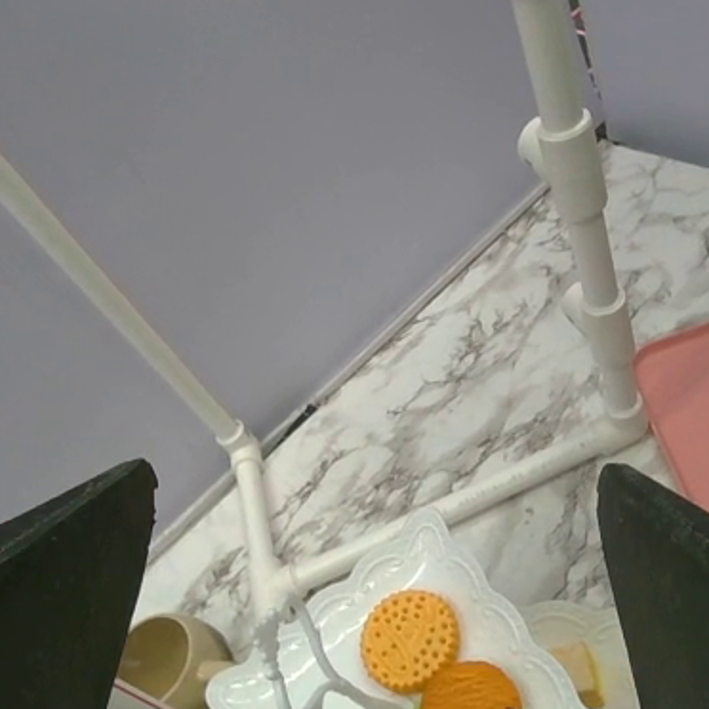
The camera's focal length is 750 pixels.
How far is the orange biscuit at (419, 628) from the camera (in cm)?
34.3
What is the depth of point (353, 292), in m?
0.849
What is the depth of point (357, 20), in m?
0.714
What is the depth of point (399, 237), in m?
0.856
